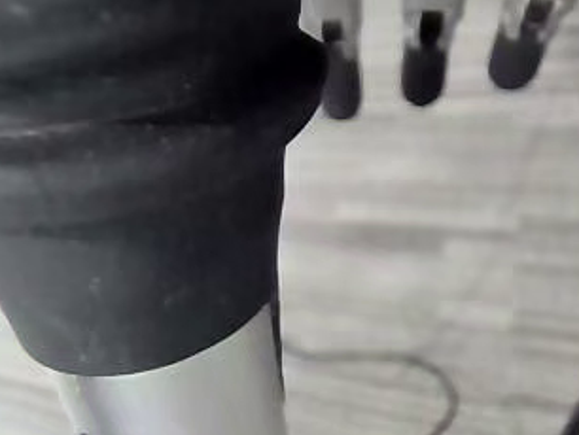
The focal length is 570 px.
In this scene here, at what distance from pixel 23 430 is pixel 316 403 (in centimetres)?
48.5

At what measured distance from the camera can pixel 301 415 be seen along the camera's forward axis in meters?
0.685

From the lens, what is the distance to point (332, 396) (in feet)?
2.178

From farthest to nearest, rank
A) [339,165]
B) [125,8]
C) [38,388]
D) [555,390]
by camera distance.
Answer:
[38,388] > [339,165] > [555,390] > [125,8]

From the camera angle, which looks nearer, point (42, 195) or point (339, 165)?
point (42, 195)

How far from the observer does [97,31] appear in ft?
0.144

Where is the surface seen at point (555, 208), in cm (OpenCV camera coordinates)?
(26.2, -0.7, 53.3)

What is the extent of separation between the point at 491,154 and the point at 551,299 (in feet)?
0.516

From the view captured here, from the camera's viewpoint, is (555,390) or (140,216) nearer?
(140,216)

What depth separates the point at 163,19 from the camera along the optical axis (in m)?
0.046

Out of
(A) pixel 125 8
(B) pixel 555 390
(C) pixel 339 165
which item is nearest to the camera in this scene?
(A) pixel 125 8

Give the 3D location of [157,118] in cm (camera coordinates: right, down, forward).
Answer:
(-1.1, -0.9, 5.1)

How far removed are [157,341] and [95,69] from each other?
0.028 metres

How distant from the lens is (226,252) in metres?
0.060

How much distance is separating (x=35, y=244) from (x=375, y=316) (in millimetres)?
603

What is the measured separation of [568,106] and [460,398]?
0.315 metres

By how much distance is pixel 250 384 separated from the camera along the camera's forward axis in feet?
0.223

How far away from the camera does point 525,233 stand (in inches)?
21.60

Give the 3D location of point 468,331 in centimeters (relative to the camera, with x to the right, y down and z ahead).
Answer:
(18.5, 11.8, 58.0)

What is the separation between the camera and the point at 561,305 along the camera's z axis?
1.739ft

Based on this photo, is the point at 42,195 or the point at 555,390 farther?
the point at 555,390

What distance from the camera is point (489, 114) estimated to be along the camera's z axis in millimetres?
571
